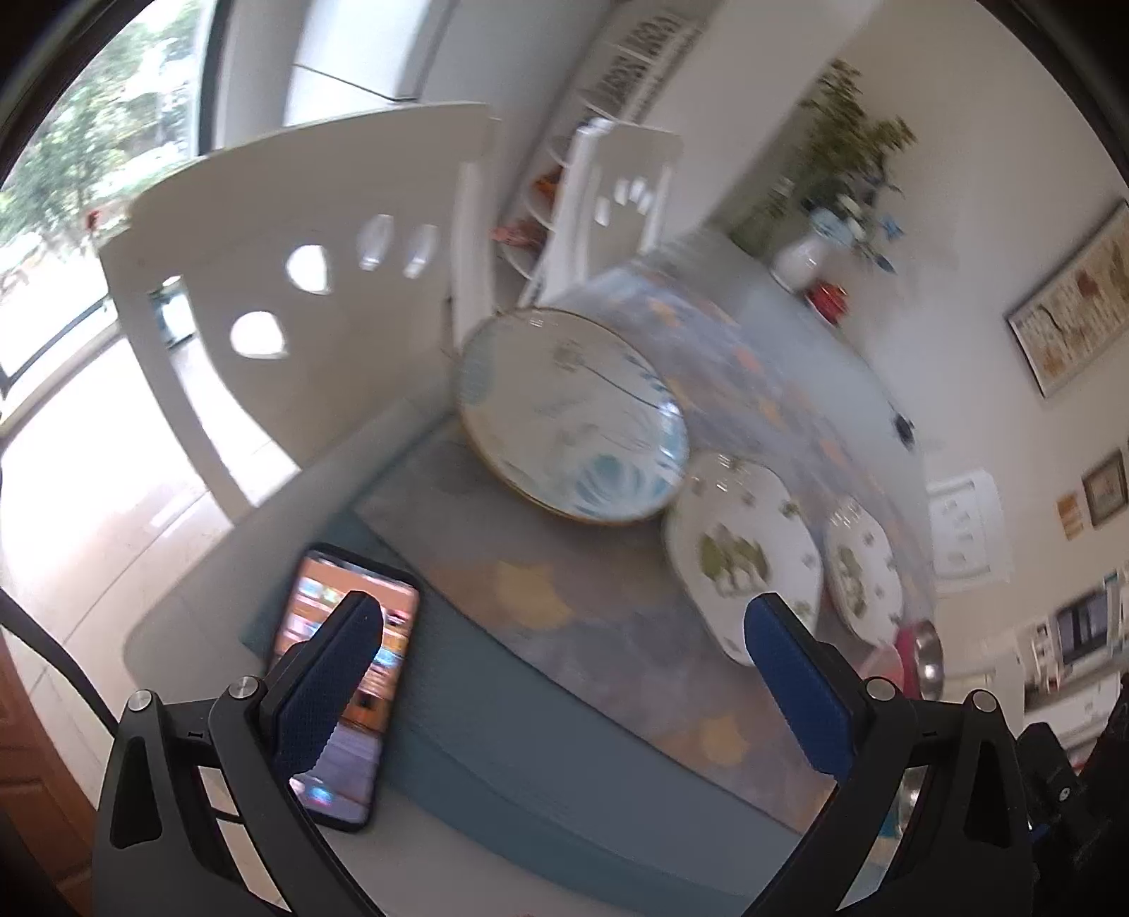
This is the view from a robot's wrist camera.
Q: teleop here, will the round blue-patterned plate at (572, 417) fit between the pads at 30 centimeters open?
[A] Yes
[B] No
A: [A]
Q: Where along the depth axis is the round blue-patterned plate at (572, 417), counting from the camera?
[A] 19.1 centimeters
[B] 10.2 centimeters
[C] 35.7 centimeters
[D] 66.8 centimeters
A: [C]
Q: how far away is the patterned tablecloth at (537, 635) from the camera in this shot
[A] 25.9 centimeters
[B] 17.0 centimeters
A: [A]
